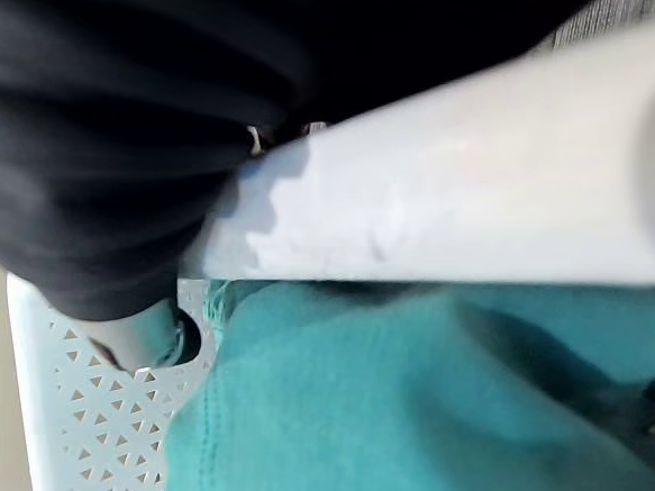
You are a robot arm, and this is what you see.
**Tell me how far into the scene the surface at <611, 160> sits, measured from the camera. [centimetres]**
3 centimetres

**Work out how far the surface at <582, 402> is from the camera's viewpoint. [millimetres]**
70 millimetres

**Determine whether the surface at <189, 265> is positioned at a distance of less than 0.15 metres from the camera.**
Yep

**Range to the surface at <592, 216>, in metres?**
0.04 metres

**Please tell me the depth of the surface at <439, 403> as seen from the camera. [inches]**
2 inches

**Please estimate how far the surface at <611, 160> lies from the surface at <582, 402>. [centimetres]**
6 centimetres

